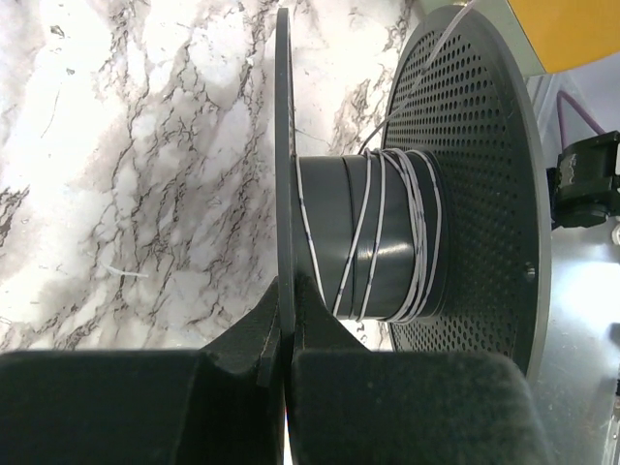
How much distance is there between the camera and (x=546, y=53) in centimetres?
38.1

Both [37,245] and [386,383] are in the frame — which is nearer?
[386,383]

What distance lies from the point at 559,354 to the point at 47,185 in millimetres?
674

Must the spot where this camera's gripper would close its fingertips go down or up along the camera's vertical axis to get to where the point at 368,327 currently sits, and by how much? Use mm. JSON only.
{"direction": "down", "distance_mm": 70}

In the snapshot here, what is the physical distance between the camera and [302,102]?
13.41 inches

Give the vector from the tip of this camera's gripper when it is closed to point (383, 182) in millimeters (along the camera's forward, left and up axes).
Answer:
(7, -36, 41)

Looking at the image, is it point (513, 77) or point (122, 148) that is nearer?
point (513, 77)

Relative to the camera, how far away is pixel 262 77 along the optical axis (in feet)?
1.047

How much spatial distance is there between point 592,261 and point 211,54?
27.01 inches

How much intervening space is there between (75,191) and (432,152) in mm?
220

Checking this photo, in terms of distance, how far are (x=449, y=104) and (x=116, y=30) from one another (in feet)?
0.776

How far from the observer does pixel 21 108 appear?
9.00 inches

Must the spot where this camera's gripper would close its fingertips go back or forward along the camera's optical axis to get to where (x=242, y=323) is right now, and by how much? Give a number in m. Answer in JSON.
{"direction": "back", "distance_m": 0.053}

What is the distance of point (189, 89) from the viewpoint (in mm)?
285

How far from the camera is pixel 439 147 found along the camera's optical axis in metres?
0.159

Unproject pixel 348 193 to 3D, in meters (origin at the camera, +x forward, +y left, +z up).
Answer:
(0.155, -0.014, 0.018)

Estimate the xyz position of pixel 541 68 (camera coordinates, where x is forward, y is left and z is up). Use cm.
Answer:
(39.6, -24.0, 17.8)

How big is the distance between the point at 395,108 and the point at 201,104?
156 millimetres

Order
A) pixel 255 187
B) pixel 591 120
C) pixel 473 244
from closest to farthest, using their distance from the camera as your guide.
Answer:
pixel 473 244 → pixel 255 187 → pixel 591 120

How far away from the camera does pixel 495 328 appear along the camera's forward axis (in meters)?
0.120

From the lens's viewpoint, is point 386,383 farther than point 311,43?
No

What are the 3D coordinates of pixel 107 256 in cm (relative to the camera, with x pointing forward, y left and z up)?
(25.1, 13.7, -1.3)

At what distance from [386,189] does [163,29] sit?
226 mm

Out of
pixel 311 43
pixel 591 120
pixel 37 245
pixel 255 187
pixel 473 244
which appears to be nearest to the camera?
pixel 473 244

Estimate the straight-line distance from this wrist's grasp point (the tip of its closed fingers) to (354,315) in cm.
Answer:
3.1

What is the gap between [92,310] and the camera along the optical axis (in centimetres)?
24.6

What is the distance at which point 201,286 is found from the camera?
0.285m
